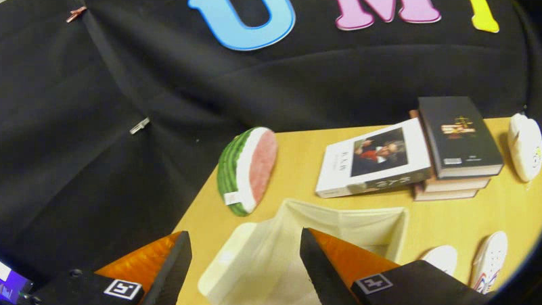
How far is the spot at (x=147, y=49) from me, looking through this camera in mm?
672 mm.
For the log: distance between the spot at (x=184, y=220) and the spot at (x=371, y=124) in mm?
752 mm.
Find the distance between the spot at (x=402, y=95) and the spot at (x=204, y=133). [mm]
820 mm.
